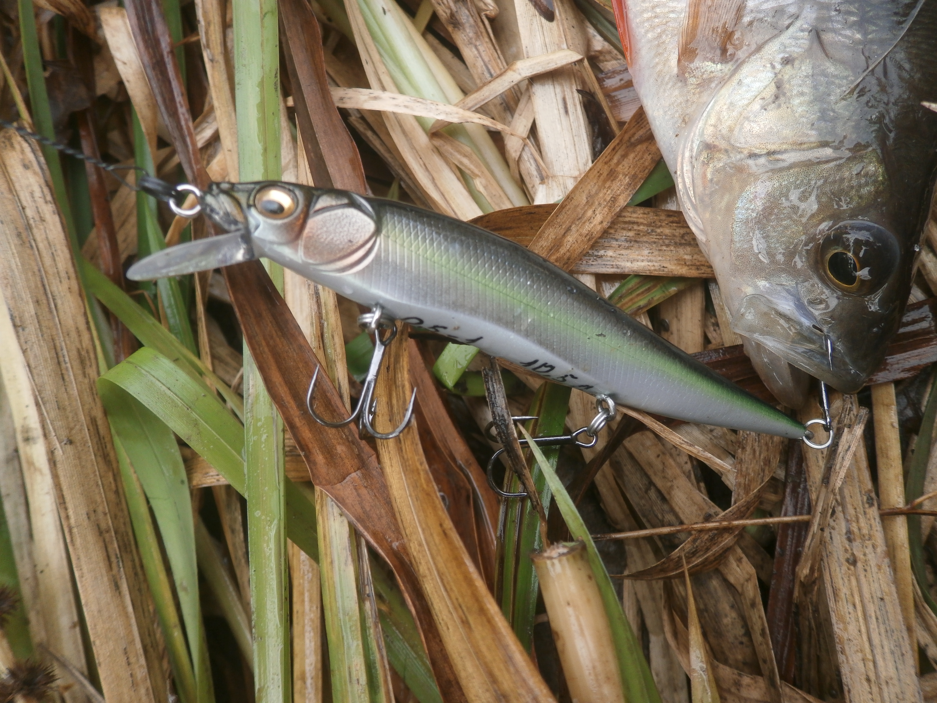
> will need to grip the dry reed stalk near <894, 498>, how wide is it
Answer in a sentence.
That'd be about 0.2 inches.
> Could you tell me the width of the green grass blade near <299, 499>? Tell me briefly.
0.3 inches
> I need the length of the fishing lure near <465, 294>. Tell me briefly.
3.7 inches or so.
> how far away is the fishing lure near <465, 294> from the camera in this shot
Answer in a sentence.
The fishing lure near <465, 294> sits about 3.7 inches away.
